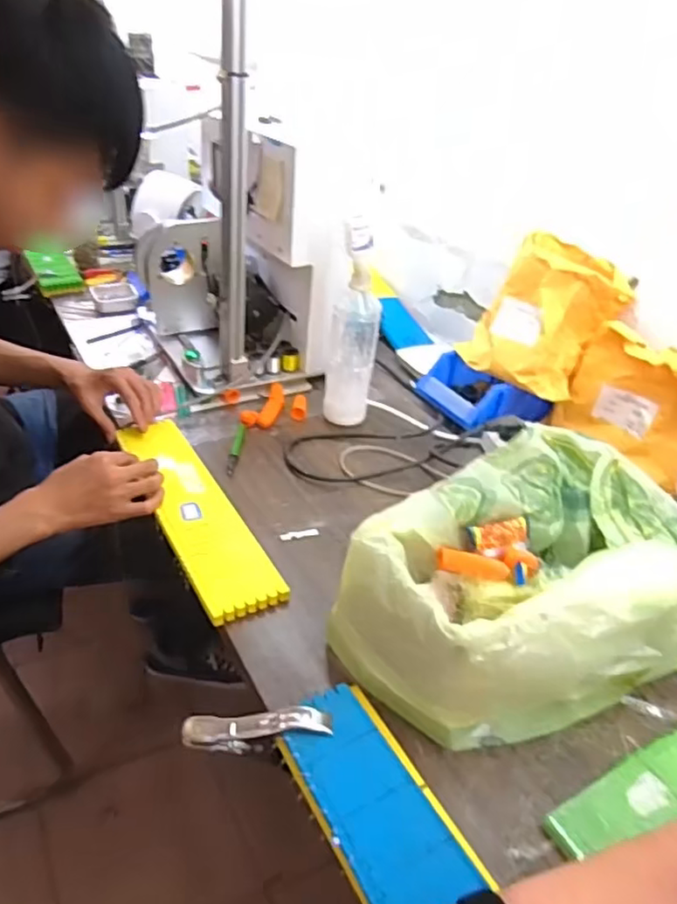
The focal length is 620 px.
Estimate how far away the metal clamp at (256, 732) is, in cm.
48.9
